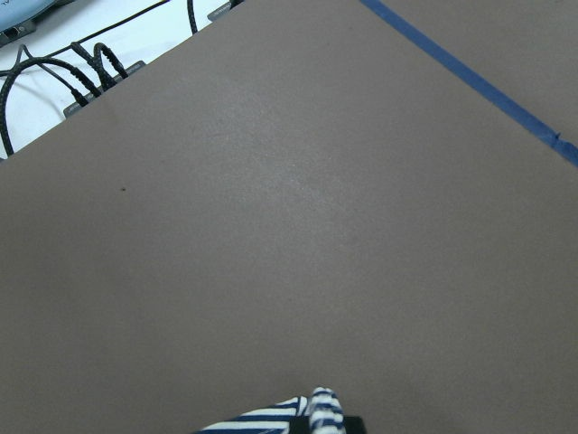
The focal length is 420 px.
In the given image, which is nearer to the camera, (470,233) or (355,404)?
(355,404)

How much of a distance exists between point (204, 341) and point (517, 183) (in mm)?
192

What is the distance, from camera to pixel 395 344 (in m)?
0.207

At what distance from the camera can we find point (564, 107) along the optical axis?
24.9cm

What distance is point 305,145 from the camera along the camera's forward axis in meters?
0.261

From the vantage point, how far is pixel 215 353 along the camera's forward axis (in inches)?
8.47

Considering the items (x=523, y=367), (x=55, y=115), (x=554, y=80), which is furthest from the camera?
(x=55, y=115)

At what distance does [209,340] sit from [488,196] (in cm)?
17.1

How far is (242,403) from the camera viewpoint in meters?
0.204

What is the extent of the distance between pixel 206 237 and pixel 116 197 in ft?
0.221

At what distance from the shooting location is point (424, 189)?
0.239 metres

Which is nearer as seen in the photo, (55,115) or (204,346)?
(204,346)

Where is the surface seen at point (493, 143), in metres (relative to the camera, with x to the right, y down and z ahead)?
(0.120, -0.043, 0.245)

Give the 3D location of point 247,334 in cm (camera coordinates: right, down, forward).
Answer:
(-2.2, 6.2, 21.8)

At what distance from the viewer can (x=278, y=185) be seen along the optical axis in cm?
25.2

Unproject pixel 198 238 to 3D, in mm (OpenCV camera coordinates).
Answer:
(-54, 13, 244)

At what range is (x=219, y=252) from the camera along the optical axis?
9.40 inches

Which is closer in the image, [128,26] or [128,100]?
[128,100]

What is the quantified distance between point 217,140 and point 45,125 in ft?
0.861

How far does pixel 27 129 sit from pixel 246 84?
0.280 metres

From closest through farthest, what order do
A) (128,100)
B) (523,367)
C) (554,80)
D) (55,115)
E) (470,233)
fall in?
(523,367)
(470,233)
(554,80)
(128,100)
(55,115)

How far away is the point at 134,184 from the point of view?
0.869 feet
